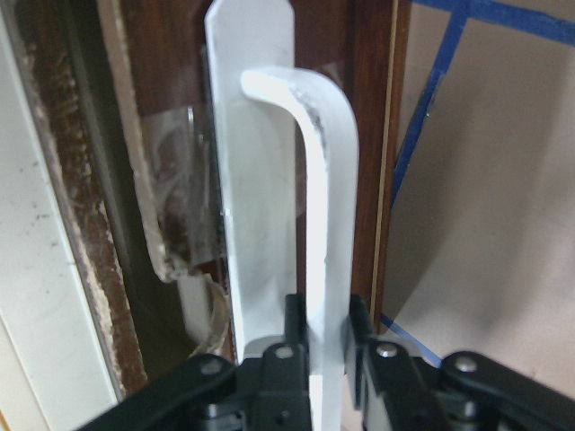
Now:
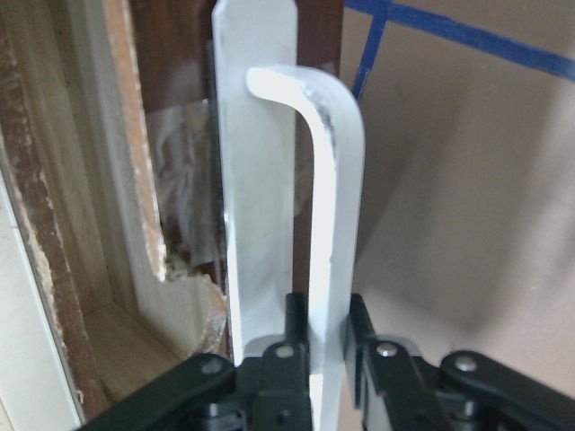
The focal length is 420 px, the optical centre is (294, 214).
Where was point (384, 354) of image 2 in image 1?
on the gripper
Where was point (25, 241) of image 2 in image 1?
[83, 279]
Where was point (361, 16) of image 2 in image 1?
[437, 14]
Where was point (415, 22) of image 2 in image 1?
[503, 19]
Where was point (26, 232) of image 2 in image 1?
[85, 269]
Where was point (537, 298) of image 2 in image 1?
out of view
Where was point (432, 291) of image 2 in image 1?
[509, 316]
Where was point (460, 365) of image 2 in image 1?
on the gripper
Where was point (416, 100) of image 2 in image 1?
[500, 106]
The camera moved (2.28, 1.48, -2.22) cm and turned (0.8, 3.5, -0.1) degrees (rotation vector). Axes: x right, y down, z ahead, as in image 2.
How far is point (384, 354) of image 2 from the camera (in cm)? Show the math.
Match in image 1: it moves with the camera, so can't triangulate
Depth by eye ≈ 10.9 cm
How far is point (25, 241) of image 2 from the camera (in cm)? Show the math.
Match in image 1: (83, 279)
Lens distortion: small
With the camera's turn undone = (83, 279) rotated by (-0.8, -3.5, 0.1) degrees = (49, 287)
Shift in y = 287 - 241 = 46 px
Pixels from centre = 287 - 214 = 73 px
Depth = (focal length · move down - pixels from centre · move ahead) / shift = (420 · 1.48 - 73 · (-2.22)) / 46 = (621.6 - (-162.06)) / 46 = 783.66 / 46 = 17.0 cm
